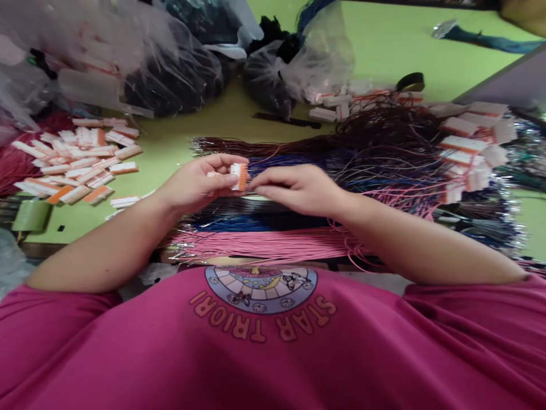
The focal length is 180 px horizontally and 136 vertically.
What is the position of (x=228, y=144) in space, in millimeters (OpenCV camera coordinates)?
(-86, -153, 333)

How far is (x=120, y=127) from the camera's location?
29.6 centimetres

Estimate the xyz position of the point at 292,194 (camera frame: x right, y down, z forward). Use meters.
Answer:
(0.019, -0.015, 0.204)

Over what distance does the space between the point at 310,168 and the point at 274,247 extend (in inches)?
7.12

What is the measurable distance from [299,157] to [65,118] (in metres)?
0.46

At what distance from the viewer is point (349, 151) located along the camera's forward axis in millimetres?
336

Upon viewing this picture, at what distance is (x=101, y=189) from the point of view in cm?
25.8

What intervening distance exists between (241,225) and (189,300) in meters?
0.16

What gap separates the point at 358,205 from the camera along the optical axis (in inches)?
8.35

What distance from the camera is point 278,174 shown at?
0.20 meters

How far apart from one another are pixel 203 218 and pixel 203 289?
14.6 centimetres

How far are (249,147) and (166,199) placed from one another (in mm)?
216

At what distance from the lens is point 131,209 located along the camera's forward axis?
19.2 cm

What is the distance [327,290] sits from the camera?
0.647 feet

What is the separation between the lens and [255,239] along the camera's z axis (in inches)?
11.55

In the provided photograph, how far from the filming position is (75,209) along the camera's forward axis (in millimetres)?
257

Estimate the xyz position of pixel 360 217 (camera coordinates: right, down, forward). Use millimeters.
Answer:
(94, 18, 216)
